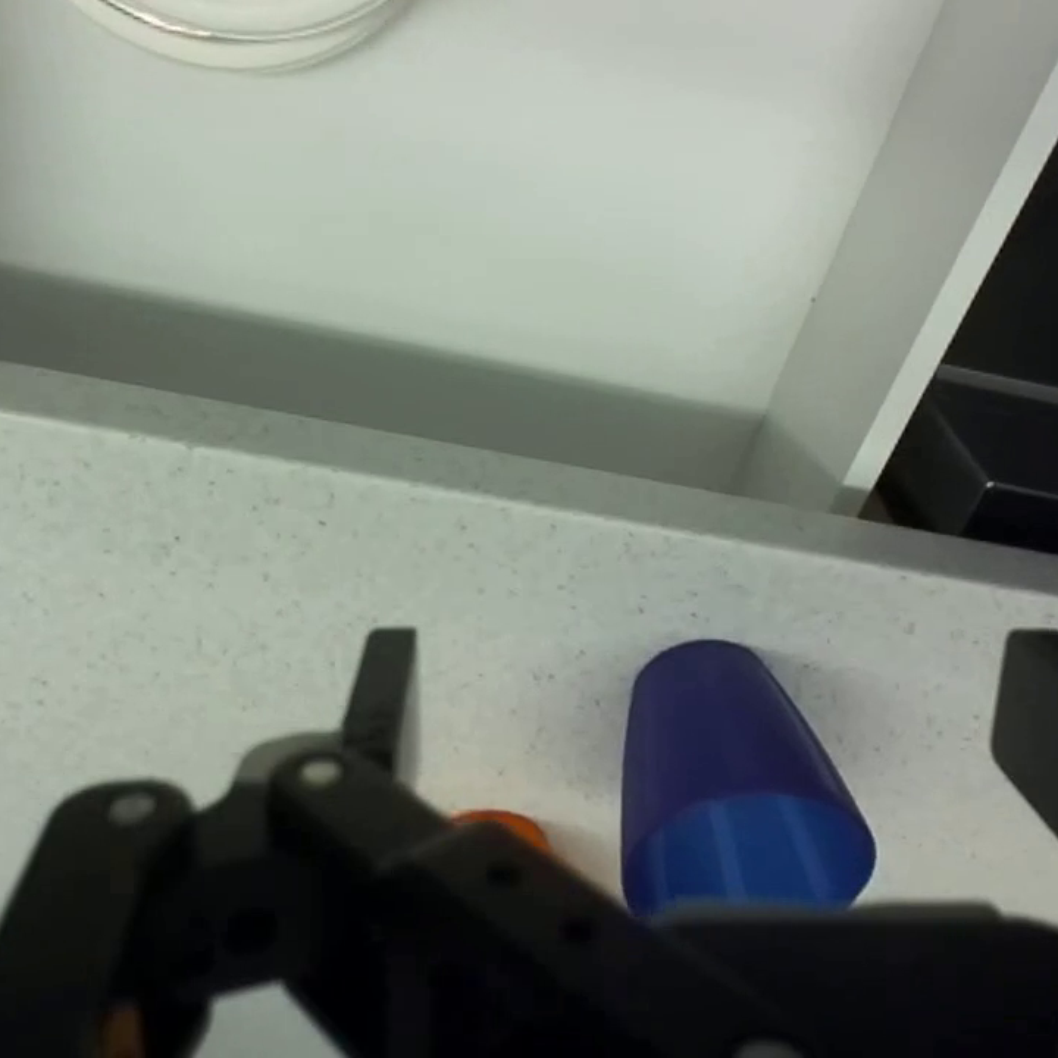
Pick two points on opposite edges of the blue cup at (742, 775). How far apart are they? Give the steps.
Physical span ≈ 6.4 cm
Endpoints: (623, 781), (835, 771)
Span in pixels = √((835 - 623)² + (781 - 771)²) = 212 px
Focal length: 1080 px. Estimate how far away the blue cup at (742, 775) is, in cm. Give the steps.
Depth = focal length × physical span / span in pixels = 1080 × 6.4 / 212 = 32.6 cm
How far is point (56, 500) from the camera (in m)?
0.341
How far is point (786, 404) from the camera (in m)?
0.484
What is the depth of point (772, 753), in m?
0.325
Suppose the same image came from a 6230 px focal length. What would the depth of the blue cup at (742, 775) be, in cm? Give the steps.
Depth = focal length × physical span / span in pixels = 6230 × 6.4 / 212 = 188.1 cm
